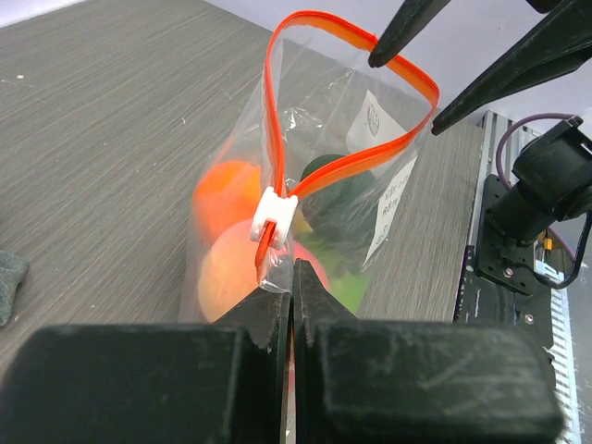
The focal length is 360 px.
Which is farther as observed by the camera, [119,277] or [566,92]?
[566,92]

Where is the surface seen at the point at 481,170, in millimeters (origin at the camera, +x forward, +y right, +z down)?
(558, 286, -82)

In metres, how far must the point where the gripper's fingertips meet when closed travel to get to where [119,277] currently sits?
0.237

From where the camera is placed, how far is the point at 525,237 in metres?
0.443

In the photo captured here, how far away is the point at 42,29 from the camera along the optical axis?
1.733 ft

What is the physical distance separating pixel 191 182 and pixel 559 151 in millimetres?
394

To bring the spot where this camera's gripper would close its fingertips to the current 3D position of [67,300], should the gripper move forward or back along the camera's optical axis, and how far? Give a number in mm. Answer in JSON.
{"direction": "forward", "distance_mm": 153}

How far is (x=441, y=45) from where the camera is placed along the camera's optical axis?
63.4 centimetres

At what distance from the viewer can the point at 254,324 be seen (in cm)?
8.0

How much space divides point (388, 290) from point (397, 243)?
6.8 cm

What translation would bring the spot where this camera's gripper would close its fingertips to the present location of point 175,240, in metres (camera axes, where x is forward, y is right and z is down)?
(0.211, -0.118, 0.000)

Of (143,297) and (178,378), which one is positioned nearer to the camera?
(178,378)

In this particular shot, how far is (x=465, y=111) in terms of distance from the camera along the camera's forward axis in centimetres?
14.3

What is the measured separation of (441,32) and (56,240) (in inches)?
25.68

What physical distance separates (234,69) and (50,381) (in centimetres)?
61.0

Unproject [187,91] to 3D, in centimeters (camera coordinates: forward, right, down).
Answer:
(51.5, -15.5, -18.9)

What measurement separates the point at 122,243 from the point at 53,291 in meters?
0.069

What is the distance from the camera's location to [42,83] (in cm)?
45.8

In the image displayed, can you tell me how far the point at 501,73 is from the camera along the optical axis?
0.436ft

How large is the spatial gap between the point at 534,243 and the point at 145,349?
1.810 feet

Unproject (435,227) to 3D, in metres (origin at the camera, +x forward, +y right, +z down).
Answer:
(0.458, 0.176, 0.004)

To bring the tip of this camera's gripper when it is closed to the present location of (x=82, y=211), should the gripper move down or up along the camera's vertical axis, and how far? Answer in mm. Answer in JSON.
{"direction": "up", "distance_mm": 29}

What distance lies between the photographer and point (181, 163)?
42.8 centimetres

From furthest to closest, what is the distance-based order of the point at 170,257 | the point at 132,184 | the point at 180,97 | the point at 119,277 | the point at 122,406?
the point at 180,97 > the point at 132,184 > the point at 170,257 > the point at 119,277 > the point at 122,406

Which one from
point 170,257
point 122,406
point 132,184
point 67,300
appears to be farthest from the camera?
point 132,184

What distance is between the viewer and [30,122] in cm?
41.3

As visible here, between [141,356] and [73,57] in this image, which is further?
[73,57]
